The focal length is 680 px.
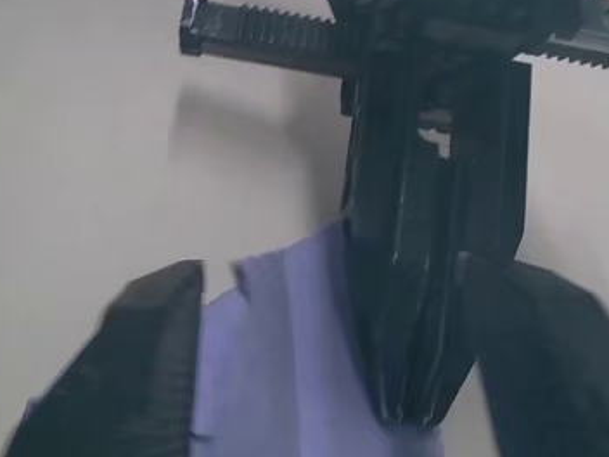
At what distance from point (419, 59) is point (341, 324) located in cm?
5.4

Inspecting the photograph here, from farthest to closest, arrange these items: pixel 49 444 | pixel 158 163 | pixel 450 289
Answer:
pixel 158 163, pixel 450 289, pixel 49 444

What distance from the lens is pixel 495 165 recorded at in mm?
126

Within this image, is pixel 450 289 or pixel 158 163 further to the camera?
pixel 158 163

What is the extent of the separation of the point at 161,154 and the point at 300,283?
50mm

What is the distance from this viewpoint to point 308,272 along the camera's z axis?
147 mm

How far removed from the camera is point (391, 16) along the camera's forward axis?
118 mm

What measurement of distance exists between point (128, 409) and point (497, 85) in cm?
9.5

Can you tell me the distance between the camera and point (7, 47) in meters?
0.169

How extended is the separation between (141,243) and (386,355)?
58 millimetres

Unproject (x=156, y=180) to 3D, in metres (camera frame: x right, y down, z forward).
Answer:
(-0.035, -0.011, 0.159)

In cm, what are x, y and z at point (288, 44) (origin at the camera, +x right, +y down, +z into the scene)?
(-0.4, -4.1, 14.8)

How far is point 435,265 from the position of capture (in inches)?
4.79

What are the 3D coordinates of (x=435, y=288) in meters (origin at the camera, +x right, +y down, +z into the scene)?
(0.023, 0.010, 0.121)

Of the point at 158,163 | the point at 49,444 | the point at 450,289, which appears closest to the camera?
the point at 49,444

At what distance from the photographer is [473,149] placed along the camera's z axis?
5.08 inches

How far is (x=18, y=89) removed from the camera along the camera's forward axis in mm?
161

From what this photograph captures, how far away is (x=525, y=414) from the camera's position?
0.077 m

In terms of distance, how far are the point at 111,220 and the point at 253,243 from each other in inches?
1.25

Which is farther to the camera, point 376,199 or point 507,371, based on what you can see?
point 376,199

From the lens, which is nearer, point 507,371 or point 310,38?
point 507,371

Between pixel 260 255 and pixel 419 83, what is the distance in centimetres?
5.0

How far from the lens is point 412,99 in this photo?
129 mm
